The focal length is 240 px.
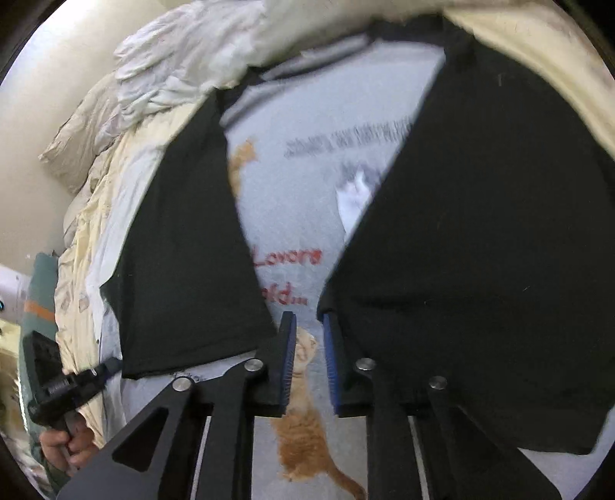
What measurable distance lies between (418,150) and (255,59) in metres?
0.283

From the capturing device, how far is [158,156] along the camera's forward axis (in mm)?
301

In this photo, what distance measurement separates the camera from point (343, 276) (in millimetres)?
118

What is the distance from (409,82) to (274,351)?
0.195 metres

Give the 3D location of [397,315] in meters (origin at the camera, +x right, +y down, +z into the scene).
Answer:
(0.042, 0.027, 0.103)

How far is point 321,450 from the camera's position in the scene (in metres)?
0.100

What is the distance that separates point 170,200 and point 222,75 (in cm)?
25.1

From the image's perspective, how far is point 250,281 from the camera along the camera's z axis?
0.146m

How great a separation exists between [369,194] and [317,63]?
0.175 m

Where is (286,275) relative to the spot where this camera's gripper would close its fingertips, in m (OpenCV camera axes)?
(-0.013, -0.025, 0.009)

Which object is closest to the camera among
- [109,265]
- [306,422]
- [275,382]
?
[275,382]

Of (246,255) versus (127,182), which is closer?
(246,255)

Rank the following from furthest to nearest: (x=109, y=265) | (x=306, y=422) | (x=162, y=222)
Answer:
1. (x=109, y=265)
2. (x=162, y=222)
3. (x=306, y=422)

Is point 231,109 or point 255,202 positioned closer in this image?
point 255,202

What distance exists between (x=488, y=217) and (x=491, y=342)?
5.8cm

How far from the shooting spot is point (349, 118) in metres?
0.147

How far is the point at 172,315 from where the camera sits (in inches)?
6.66

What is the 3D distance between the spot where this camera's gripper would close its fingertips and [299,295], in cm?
1.6

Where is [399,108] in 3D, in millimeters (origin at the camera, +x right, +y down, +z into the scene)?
(63, -100, 130)

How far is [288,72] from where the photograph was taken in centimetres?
20.2

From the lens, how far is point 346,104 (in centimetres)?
15.2

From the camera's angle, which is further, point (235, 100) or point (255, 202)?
point (235, 100)

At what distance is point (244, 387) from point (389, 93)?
19.3 cm

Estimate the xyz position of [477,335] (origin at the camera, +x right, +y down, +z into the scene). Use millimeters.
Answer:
(75, 35, 81)

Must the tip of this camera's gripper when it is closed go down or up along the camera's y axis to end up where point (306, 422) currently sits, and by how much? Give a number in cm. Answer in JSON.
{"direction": "down", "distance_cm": 5.7}

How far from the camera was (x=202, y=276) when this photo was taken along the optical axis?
6.45 inches

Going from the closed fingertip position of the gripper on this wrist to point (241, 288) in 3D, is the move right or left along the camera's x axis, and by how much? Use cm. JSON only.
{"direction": "left", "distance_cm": 4.4}
